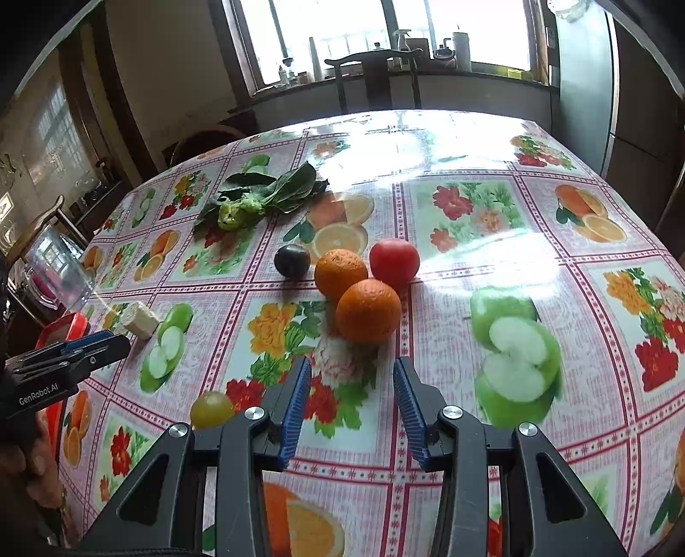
What is the direct line distance between the dark plum seen at <292, 260> and the patterned tablecloth seen at <428, 300>? [inches] Round it. Leave out the unit. 4
Which sits closer to the camera, the green fruit seen at <212, 409> or the patterned tablecloth seen at <428, 300>, in this frame? green fruit
Estimate the camera's range to the dark plum seen at <292, 260>. [inches] Round it. Leave out the unit. 7
Identify the one closer to the camera: the surface at <379, 408> or the red fruit seen at <394, 259>. surface at <379, 408>
